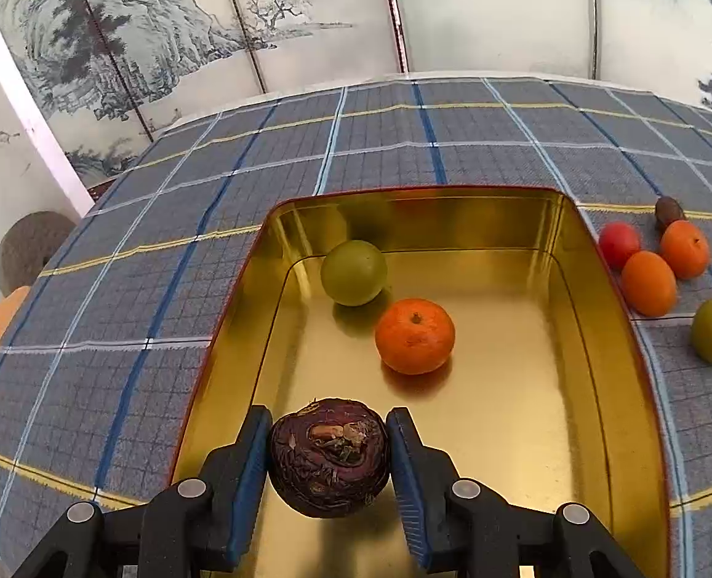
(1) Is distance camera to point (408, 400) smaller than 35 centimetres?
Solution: yes
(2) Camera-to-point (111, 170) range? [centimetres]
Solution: I'd say 131.5 centimetres.
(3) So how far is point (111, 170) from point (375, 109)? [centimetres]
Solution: They're about 140.8 centimetres apart.
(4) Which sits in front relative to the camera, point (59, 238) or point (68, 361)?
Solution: Point (68, 361) sits closer.
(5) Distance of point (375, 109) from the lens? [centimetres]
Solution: That's 43.3 centimetres.
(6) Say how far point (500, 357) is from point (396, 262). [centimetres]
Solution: approx 9.1 centimetres
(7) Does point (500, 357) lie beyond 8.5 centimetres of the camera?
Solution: yes
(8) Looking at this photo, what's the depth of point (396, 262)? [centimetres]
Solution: Point (396, 262) sits about 24.0 centimetres away.
